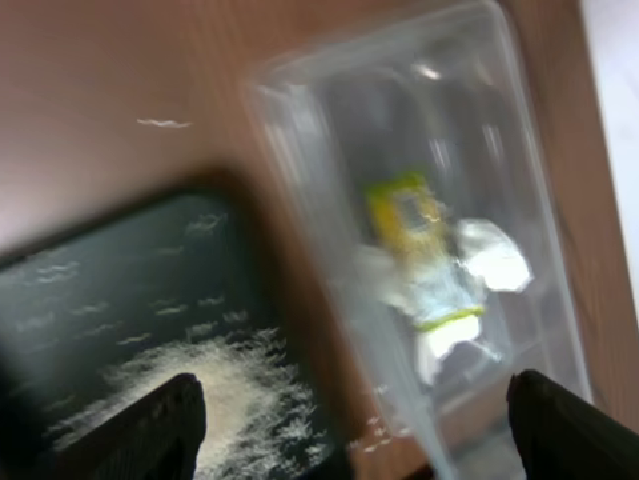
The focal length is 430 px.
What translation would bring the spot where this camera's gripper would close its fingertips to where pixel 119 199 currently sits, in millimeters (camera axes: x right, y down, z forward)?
(-136, -60, 196)

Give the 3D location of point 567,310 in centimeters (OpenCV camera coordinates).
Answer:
(26.1, 7.3, 43.2)

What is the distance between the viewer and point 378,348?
1.196 ft

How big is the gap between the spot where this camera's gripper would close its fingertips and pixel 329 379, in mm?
275

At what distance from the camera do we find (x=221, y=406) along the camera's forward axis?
33.2 centimetres

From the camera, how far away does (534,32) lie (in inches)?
14.36

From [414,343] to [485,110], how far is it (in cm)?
21.1

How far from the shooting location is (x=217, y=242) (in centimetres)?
31.2

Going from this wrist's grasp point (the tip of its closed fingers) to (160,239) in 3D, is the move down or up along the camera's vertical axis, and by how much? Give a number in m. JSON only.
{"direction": "up", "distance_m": 0.034}

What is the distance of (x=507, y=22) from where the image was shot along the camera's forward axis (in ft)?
1.166

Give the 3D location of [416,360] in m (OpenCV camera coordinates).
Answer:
(0.086, 0.107, 0.378)

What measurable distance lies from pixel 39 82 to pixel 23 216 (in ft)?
0.267

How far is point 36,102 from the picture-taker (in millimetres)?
271

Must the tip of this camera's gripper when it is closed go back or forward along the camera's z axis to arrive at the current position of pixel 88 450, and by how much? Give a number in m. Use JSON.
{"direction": "back", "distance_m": 0.031}

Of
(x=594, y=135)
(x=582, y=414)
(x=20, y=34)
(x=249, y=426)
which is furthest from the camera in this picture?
(x=594, y=135)

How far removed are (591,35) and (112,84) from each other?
0.406 m

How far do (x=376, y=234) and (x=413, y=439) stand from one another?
0.670ft

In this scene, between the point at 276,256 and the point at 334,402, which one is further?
the point at 334,402

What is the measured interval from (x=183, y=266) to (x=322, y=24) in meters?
0.198

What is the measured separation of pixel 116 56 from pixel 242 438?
28.3 cm

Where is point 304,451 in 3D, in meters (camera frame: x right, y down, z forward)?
(-0.012, 0.176, 0.360)

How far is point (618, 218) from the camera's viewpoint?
1.422 feet

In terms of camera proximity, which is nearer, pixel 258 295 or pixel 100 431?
pixel 100 431

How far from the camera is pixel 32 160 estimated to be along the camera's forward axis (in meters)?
0.275

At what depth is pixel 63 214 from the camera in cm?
28.4

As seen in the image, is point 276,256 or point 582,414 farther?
point 276,256

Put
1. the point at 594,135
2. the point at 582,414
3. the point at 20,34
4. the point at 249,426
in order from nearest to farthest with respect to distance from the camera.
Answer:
the point at 582,414
the point at 20,34
the point at 249,426
the point at 594,135
